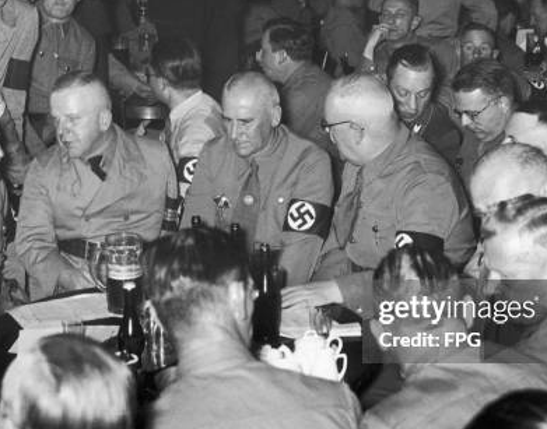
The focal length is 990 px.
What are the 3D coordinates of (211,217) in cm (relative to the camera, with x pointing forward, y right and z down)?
(453, -28, 1)

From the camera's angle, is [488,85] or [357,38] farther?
[357,38]

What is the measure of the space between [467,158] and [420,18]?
1.74 metres

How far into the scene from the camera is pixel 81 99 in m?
4.17

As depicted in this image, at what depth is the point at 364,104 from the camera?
394cm

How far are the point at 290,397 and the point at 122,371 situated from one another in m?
0.46

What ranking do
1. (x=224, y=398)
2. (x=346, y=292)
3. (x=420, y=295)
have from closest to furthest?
(x=224, y=398)
(x=420, y=295)
(x=346, y=292)

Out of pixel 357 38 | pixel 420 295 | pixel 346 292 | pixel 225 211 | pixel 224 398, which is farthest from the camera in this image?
pixel 357 38

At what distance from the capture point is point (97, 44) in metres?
6.81

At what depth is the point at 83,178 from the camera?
13.9 feet

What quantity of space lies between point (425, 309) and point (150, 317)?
3.31ft

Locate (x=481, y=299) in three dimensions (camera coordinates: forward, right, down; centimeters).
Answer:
(335, 70, 29)

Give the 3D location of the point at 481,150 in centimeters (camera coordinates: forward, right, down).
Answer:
(487, 102, -32)

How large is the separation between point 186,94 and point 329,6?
458 cm

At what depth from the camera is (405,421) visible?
2.13m

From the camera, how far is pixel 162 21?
710cm

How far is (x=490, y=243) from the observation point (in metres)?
2.80

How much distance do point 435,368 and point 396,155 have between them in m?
1.85

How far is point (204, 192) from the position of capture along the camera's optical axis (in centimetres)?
454

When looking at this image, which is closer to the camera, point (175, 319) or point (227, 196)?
point (175, 319)

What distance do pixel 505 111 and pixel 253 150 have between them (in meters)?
1.20

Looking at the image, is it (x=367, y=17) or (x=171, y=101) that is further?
(x=367, y=17)

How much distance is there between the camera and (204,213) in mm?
4535
